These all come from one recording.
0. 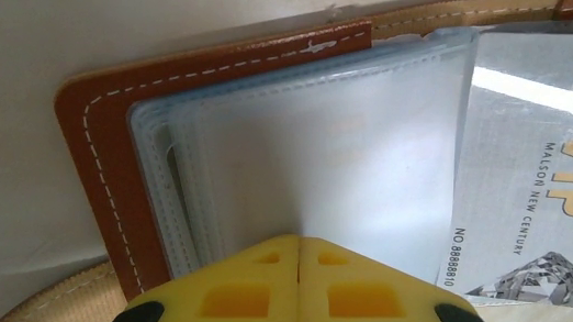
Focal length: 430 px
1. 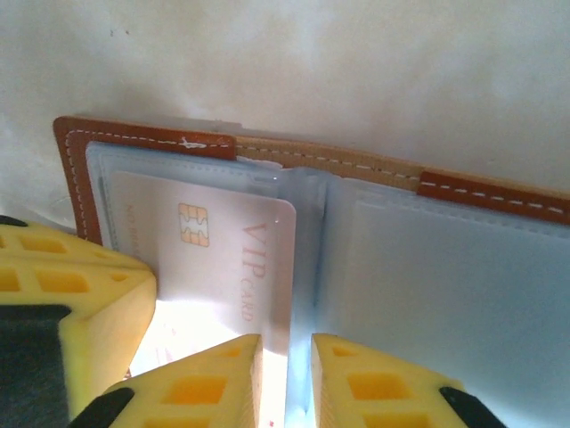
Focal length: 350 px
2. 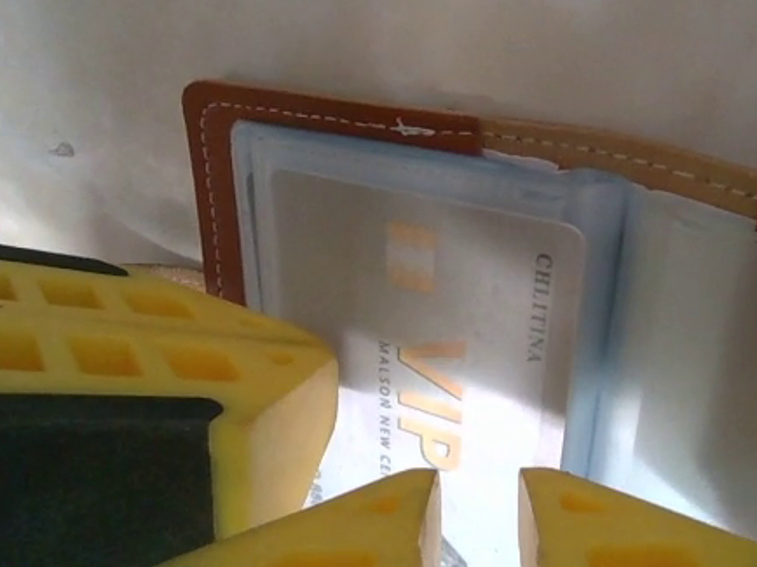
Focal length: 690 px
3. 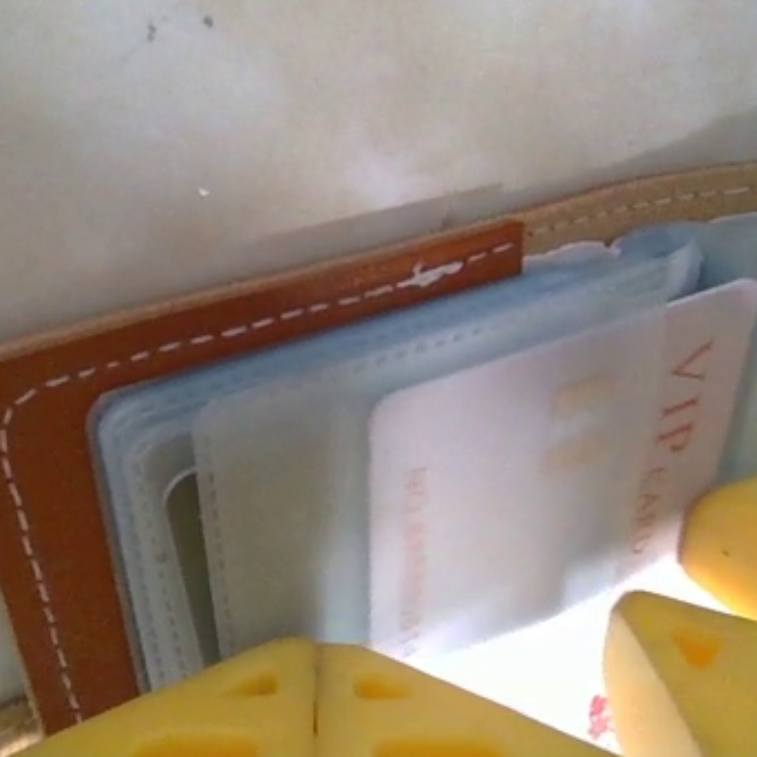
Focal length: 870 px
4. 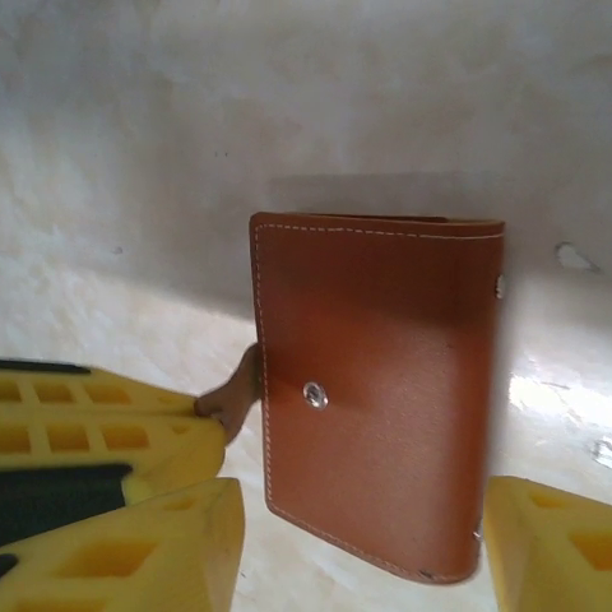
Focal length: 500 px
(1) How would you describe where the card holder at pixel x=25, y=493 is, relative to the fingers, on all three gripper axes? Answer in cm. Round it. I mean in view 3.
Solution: left: 3, up: 3, back: 1
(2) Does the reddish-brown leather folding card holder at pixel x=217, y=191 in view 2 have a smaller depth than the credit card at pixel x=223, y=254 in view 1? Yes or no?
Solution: no
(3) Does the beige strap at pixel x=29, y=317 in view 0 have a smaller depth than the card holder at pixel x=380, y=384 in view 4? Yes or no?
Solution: yes
